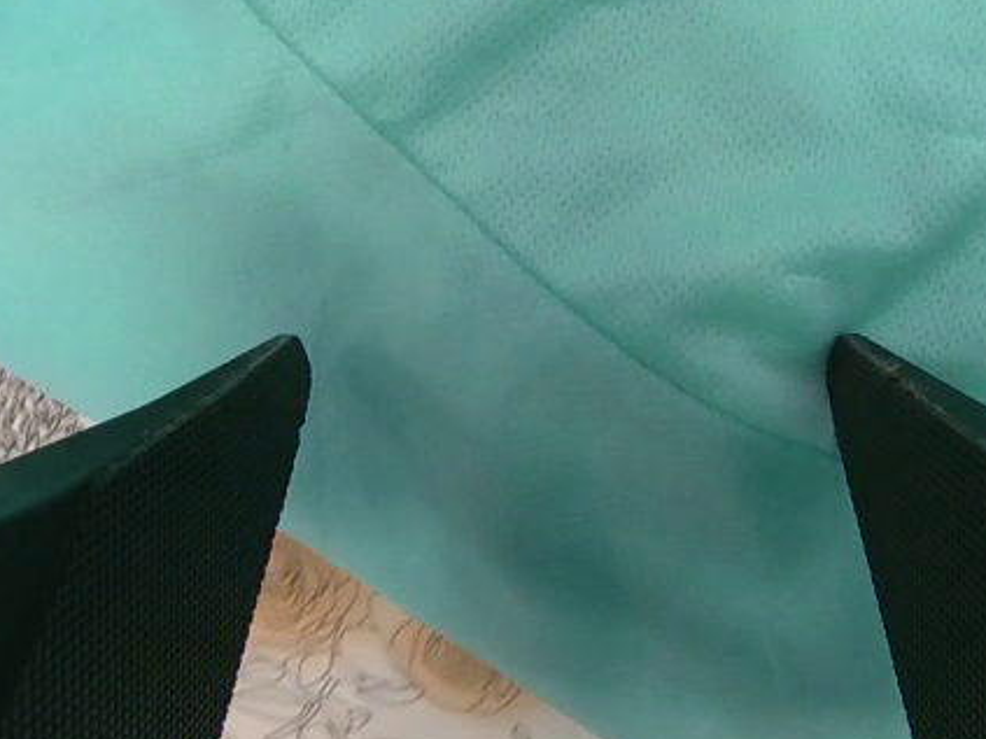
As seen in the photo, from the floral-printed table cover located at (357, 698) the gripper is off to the right.
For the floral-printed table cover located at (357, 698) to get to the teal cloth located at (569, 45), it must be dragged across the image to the right.
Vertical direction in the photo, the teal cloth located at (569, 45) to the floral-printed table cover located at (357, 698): down.
